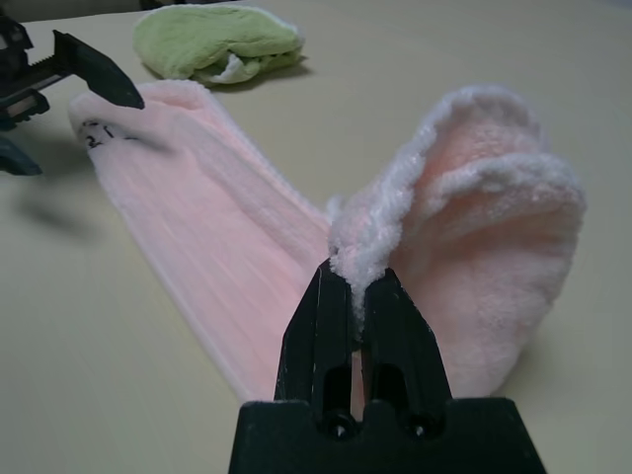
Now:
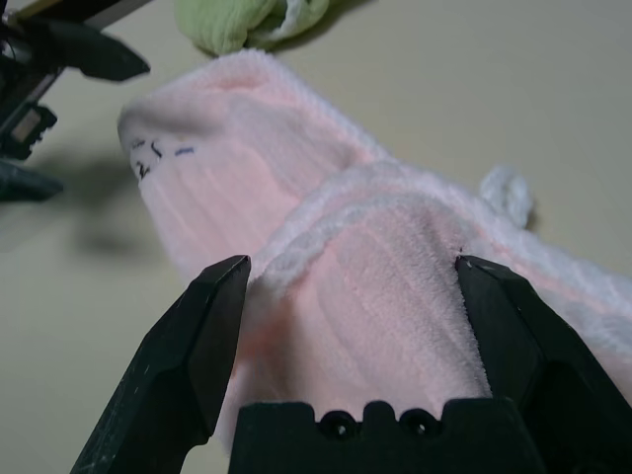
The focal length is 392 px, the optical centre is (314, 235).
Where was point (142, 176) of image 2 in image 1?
[92, 146]
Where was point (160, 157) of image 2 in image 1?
[112, 137]
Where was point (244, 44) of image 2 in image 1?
[189, 78]
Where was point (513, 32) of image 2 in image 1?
[370, 125]
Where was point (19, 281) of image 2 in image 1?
out of view
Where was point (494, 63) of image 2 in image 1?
[353, 139]
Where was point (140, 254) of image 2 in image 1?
[78, 200]
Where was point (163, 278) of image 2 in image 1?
[97, 218]
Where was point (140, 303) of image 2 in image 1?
[75, 231]
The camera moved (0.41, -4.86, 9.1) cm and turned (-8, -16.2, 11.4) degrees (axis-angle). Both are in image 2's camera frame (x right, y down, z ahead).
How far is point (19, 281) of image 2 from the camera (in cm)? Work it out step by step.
Same point in image 1: out of view, so can't triangulate
Depth by eye: about 22.2 cm
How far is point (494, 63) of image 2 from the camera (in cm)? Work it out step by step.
Same point in image 1: (353, 139)
Lens distortion: small
With the camera's turn undone = (353, 139) rotated by (8, 16.2, -11.4) degrees = (447, 51)
Disparity in x = 447 - 494 = -47 px
Pixels from centre = 447 - 314 = 133 px
Depth = (focal length * move right - pixels from centre * move ahead) / disparity = (392 * 0.41 - 133 * 9.1) / (-47) = (160.72 - 1210.3) / (-47) = -1049.58 / (-47) = 22.3 cm
